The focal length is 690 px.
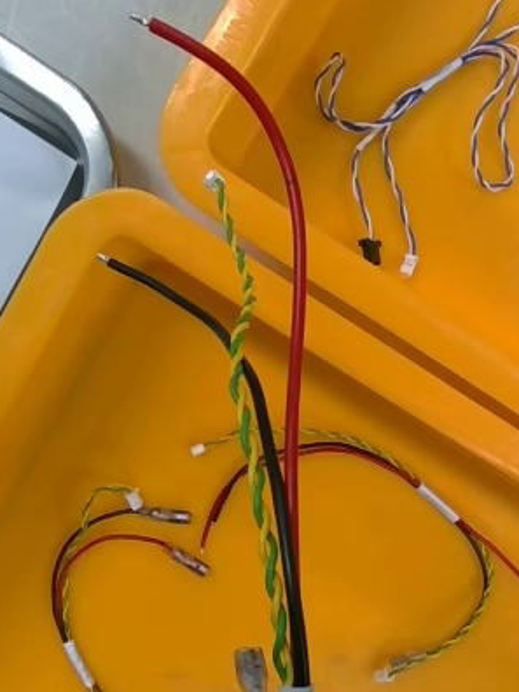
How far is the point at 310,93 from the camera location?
0.282 metres

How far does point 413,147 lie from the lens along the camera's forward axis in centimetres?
28.3

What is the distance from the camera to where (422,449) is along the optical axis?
0.293 metres

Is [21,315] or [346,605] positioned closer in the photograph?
[21,315]

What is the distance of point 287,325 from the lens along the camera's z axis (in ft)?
0.738

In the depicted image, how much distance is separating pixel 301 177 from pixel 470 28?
89 millimetres

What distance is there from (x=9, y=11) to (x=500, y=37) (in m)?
0.194

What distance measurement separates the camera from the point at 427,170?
28.3 cm

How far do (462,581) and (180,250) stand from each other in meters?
0.193

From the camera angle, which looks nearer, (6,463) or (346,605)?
(6,463)

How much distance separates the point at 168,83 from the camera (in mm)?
286

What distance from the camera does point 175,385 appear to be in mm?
292

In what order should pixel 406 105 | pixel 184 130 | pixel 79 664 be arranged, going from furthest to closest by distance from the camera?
1. pixel 79 664
2. pixel 406 105
3. pixel 184 130

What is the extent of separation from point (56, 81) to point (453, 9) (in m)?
0.155

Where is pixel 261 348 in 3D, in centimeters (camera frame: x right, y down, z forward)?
(0.1, 0.1, 29.0)

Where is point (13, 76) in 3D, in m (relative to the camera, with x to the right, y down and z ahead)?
(-0.086, -0.095, 0.255)

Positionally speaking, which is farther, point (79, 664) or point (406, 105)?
point (79, 664)

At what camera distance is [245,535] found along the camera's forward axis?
11.70 inches

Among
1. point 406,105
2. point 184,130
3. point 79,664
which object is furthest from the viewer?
point 79,664

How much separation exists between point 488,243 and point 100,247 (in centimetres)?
15.8

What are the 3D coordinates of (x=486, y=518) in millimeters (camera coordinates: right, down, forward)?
(101, 76, 295)

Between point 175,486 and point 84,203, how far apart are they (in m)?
0.129

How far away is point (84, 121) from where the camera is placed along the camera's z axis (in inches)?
9.98
